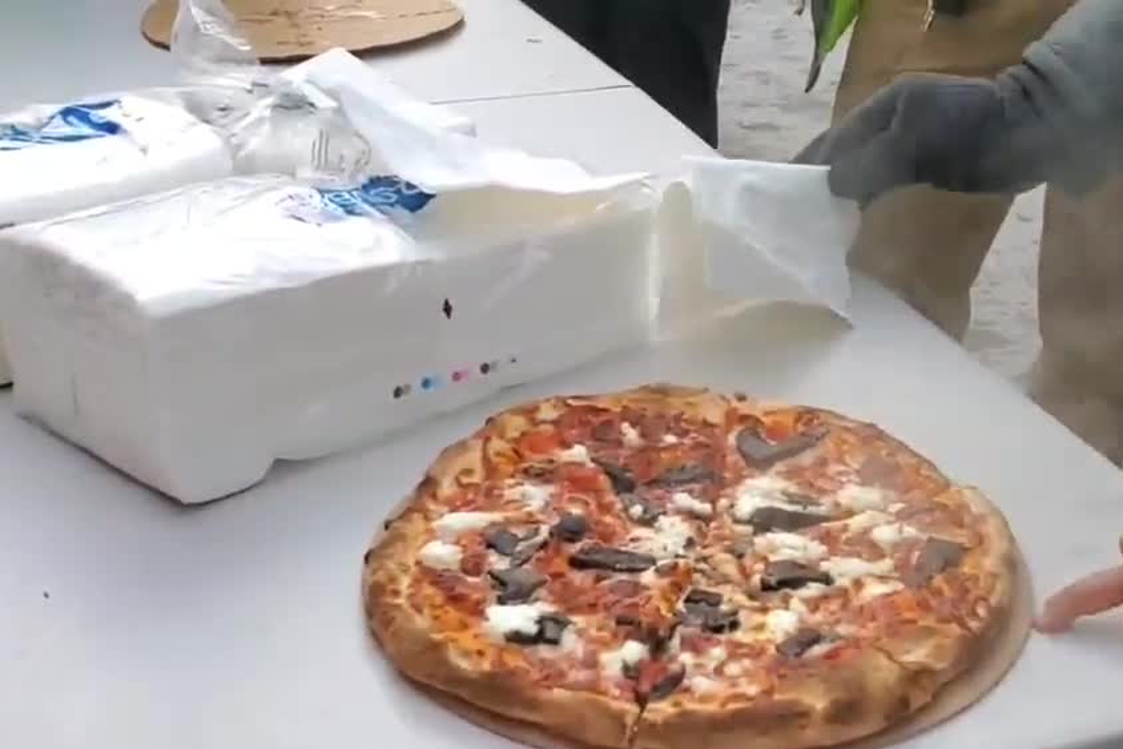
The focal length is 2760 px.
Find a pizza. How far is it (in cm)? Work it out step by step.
Location: (691, 575)
Edge pixels: (369, 564), (1011, 586)
Size in the image = √((1011 - 369)² + (586 - 564)²) = 642 px
Physical size ≈ 30.8 cm
Distance = focal length × physical size / size in the image = 2760 × 30.8 / 642 = 132.4 cm
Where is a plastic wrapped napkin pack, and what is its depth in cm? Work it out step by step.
Location: (377, 290)
Edge pixels: (9, 351), (853, 208)
Size in the image = √((853 - 9)² + (351 - 208)²) = 856 px
Physical size ≈ 44.6 cm
Distance = focal length × physical size / size in the image = 2760 × 44.6 / 856 = 143.8 cm
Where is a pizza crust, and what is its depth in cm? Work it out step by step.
Location: (685, 721)
Edge pixels: (363, 594), (986, 649)
Size in the image = √((986 - 363)² + (649 - 594)²) = 625 px
Physical size ≈ 27.9 cm
Distance = focal length × physical size / size in the image = 2760 × 27.9 / 625 = 123.2 cm
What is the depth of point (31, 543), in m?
1.329
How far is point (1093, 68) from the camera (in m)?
1.553
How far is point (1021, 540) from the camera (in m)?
1.356
